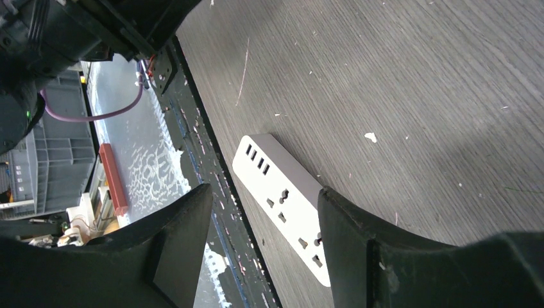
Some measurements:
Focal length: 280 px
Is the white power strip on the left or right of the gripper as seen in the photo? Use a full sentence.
To bring the tool in line with the white power strip, nudge it right.
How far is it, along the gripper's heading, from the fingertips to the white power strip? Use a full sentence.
Along the gripper's pointing direction, the white power strip lies ahead of the fingertips by 5.7 cm.
